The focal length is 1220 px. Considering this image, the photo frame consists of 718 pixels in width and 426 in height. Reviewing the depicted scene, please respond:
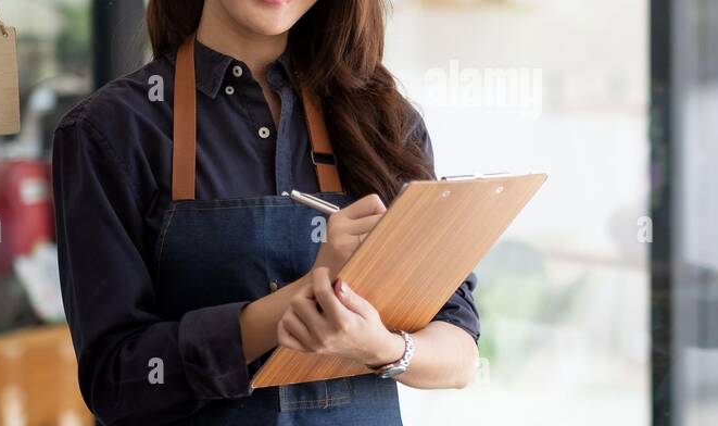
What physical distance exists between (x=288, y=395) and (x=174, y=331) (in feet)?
0.60

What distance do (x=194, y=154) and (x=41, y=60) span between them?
4.73ft

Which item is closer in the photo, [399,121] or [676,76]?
[399,121]

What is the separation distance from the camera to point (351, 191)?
154cm

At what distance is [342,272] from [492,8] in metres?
1.61

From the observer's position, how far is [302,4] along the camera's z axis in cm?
148

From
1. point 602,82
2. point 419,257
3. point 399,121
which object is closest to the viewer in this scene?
point 419,257

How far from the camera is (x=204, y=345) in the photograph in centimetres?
133

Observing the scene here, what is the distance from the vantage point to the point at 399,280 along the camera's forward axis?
132cm

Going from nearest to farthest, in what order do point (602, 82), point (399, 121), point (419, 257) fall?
1. point (419, 257)
2. point (399, 121)
3. point (602, 82)

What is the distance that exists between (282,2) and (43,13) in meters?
1.45

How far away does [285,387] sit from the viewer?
4.80ft

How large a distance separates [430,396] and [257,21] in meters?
1.50

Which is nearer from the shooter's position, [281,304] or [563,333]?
[281,304]

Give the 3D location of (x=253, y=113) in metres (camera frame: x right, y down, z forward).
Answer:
(-0.13, -0.12, 1.52)

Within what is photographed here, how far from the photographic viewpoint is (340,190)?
1534 millimetres

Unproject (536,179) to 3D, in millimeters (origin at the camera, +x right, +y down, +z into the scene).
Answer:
(195, -36, 1333)

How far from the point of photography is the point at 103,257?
1377 mm

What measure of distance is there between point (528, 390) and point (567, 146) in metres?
0.57

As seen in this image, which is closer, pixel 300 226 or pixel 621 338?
pixel 300 226

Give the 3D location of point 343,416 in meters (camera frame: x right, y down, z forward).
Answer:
(-0.02, 0.25, 1.49)

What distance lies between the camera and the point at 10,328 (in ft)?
9.29

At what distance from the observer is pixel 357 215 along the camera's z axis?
51.9 inches
